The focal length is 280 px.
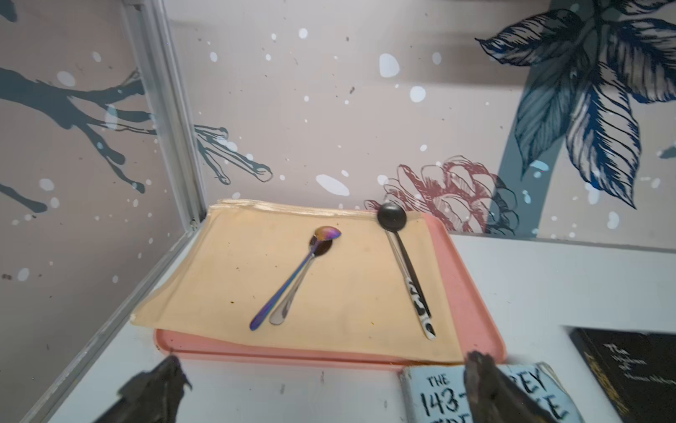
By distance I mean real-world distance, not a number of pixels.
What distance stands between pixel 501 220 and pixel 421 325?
30.8 centimetres

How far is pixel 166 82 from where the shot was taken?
0.433 meters

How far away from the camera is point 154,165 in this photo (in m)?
0.458

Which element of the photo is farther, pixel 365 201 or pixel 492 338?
pixel 365 201

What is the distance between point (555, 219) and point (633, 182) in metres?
0.116

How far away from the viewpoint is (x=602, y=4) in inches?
15.40

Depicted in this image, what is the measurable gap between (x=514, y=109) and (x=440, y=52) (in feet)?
0.487

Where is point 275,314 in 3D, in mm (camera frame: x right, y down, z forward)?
(-79, 121, 350)

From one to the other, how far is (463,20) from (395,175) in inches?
9.27

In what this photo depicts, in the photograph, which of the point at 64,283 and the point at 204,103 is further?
the point at 204,103

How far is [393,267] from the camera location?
0.426 meters

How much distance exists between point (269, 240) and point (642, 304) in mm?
525

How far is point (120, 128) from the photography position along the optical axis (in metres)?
0.384

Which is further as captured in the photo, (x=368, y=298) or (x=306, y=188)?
(x=306, y=188)

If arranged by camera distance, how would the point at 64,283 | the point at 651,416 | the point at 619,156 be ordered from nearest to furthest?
the point at 651,416 < the point at 64,283 < the point at 619,156

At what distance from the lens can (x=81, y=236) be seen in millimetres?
335

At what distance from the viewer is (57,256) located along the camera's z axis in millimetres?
308

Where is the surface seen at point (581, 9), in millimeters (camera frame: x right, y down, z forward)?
(324, -254, 396)

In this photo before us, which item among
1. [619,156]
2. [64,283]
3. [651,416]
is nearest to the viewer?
[651,416]

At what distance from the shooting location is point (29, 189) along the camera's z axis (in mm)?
276

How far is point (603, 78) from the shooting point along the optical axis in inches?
17.04

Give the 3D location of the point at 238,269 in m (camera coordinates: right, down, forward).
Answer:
(-0.147, 0.079, 0.406)

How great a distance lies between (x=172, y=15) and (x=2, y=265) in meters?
0.384
